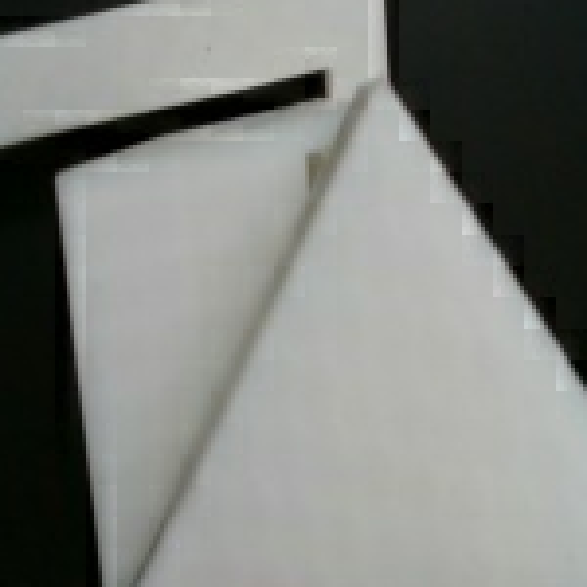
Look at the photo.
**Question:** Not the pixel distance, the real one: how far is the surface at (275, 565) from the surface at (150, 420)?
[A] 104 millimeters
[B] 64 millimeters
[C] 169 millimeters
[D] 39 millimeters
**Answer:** D

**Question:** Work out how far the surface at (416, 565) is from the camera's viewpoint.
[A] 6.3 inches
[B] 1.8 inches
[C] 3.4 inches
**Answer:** C

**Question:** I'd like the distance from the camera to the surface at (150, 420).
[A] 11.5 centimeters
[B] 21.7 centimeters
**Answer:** A

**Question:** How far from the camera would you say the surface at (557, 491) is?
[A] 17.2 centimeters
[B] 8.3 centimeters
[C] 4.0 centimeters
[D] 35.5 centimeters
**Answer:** B

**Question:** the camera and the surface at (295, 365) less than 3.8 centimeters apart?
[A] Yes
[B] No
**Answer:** B

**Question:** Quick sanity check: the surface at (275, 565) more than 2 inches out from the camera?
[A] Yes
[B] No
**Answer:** A

